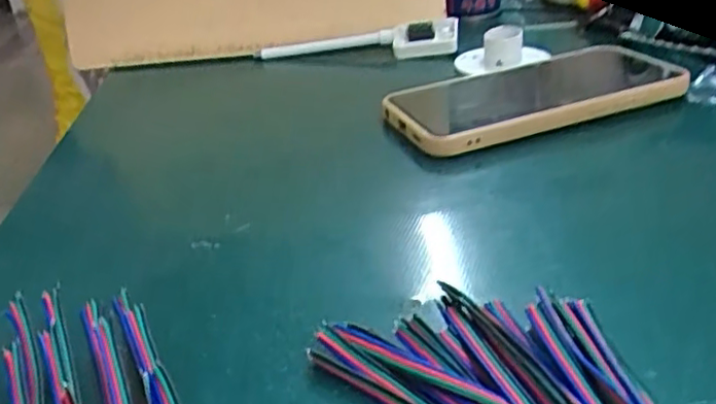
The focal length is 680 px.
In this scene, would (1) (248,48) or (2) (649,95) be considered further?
(1) (248,48)

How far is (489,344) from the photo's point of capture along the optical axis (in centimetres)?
21.7

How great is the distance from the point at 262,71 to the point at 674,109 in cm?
29.0

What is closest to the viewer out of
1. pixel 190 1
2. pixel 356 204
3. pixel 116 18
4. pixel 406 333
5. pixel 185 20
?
pixel 406 333

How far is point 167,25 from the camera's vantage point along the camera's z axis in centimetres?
46.9

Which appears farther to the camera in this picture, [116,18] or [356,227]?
[356,227]

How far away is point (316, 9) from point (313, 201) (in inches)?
7.24

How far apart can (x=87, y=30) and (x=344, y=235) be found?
0.278m

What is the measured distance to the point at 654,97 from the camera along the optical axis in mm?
353

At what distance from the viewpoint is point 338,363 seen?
21.7 centimetres

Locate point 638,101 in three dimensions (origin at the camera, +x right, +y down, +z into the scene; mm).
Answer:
(145, -52, 349)

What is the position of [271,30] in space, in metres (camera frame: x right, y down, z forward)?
(-0.063, -0.125, 0.491)

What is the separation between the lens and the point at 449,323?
22.6 cm

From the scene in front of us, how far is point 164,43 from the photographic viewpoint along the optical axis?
51.0 cm

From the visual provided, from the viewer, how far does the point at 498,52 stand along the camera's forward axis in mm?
406

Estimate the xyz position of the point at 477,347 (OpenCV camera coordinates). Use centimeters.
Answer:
(3.8, 4.7, 21.6)

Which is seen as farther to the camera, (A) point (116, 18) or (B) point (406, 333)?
(A) point (116, 18)

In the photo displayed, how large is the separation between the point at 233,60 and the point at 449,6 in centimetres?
17.0

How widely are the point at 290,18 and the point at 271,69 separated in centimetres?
6.8

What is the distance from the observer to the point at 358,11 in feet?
1.528

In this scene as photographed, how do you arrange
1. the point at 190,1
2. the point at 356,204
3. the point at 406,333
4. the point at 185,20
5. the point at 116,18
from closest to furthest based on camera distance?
the point at 406,333
the point at 190,1
the point at 185,20
the point at 116,18
the point at 356,204

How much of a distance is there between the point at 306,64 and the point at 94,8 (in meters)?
0.170

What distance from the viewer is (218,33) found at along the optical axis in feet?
1.569
